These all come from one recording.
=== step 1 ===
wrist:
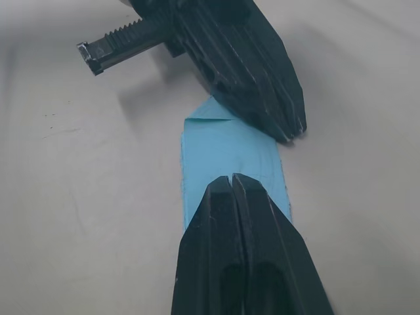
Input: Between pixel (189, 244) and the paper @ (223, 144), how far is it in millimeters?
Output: Roughly 61mm in a straight line.
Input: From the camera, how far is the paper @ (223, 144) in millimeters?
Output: Estimated at 118mm.
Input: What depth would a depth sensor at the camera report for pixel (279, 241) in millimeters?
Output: The depth is 64mm.
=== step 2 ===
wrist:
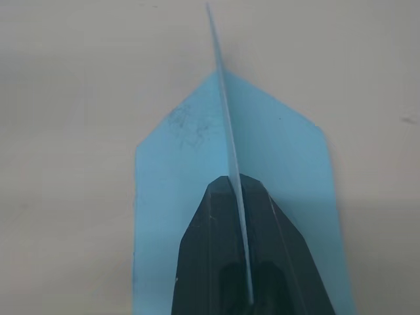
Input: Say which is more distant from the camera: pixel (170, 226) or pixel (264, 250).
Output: The farther one is pixel (170, 226).
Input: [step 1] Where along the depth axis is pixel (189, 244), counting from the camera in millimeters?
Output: About 65mm.
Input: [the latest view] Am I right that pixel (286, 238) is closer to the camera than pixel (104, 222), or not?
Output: Yep
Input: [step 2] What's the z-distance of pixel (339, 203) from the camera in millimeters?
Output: Roughly 100mm.
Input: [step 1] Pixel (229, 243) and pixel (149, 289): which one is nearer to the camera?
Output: Going with pixel (229, 243).
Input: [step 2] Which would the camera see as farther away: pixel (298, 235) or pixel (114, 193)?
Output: Pixel (114, 193) is deeper.
